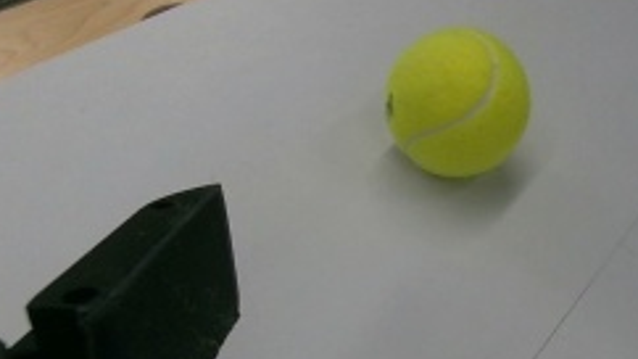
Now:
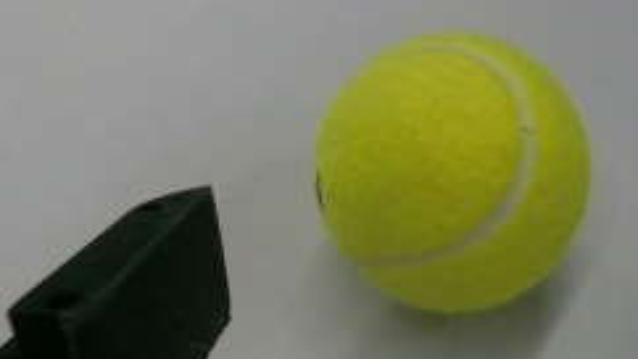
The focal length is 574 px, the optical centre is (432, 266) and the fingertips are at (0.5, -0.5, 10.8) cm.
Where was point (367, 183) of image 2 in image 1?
[418, 89]
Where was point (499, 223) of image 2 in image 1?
[483, 107]
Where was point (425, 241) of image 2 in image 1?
[447, 116]
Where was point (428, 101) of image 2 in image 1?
[448, 50]
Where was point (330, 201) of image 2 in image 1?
[398, 104]
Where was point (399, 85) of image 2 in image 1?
[434, 45]
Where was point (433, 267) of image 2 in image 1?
[451, 132]
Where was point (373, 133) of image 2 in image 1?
[421, 66]
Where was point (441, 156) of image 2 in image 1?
[455, 74]
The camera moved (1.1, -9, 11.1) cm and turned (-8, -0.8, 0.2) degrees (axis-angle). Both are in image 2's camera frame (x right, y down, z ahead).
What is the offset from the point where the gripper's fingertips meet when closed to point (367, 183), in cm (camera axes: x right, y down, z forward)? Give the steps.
Match in image 1: (418, 89)
Lens distortion: small
Without the rotation = (418, 89) rotated by (8, 0.8, -0.2) degrees = (425, -3)
Shift in y = -3 - 183 = -186 px
Pixels from centre = -3 - 266 = -269 px
Depth = (focal length * move down - pixels from centre * move ahead) / shift = (574 * (-9) - (-269) * 11.1) / (-186) = (-5166 - (-2985.9)) / (-186) = -2180.1 / (-186) = 11.7 cm
Right of the camera = (x - centre x) * depth / focal length = (367 - 432) * 11.7 / 574 = -1.3 cm
Down from the camera = (y - centre y) * depth / focal length = (183 - 266) * 11.7 / 574 = -1.7 cm
From the fingertips = (right, down, depth) - fingertips = (-1.3, -1.7, 11.7) - (0.5, -0.5, 10.8) = (-1.8, -1.2, 0.9) cm
Would closing now pinch that exact spot? maybe
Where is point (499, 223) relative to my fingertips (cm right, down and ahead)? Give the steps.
Match in image 1: (483, 107)
Lens distortion: small
Without the rotation = (483, 107) rotated by (8, 0.8, -0.2) degrees = (493, 16)
Shift in y = 16 - 223 = -207 px
Pixels from centre = 16 - 266 = -250 px
Depth = (focal length * move down - pixels from centre * move ahead) / shift = (574 * (-9) - (-250) * 11.1) / (-207) = (-5166 - (-2775)) / (-207) = -2391 / (-207) = 11.6 cm
Right of the camera = (x - centre x) * depth / focal length = (499 - 432) * 11.6 / 574 = 1.4 cm
Down from the camera = (y - centre y) * depth / focal length = (223 - 266) * 11.6 / 574 = -0.9 cm
From the fingertips = (right, down, depth) - fingertips = (1.4, -0.9, 11.6) - (0.5, -0.5, 10.8) = (0.9, -0.4, 0.8) cm
Would closing now pinch that exact spot? maybe
